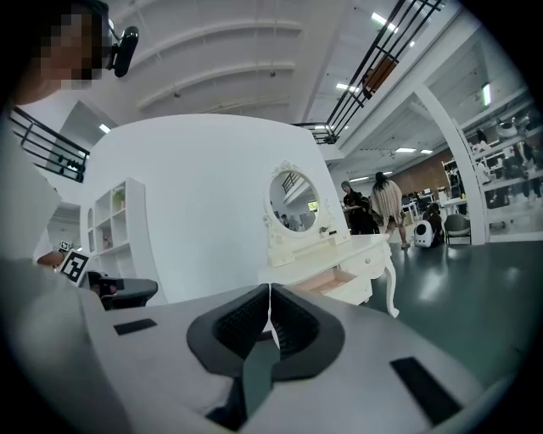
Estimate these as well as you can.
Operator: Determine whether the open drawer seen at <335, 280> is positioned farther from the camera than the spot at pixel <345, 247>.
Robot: no
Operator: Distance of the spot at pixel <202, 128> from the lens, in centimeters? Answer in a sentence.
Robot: From the viewpoint of this photo, the spot at pixel <202, 128> is 116.0cm away.
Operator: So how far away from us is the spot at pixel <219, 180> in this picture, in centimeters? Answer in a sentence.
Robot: In this image, the depth of the spot at pixel <219, 180> is roughly 110.4cm.
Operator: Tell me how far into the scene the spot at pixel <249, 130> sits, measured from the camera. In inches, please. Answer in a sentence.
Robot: The camera sees the spot at pixel <249, 130> at a depth of 48.0in.
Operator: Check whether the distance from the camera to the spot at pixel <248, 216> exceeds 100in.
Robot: no
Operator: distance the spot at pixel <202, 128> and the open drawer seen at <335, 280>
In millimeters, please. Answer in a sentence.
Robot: Measured point to point, the spot at pixel <202, 128> and the open drawer seen at <335, 280> are 1901mm apart.
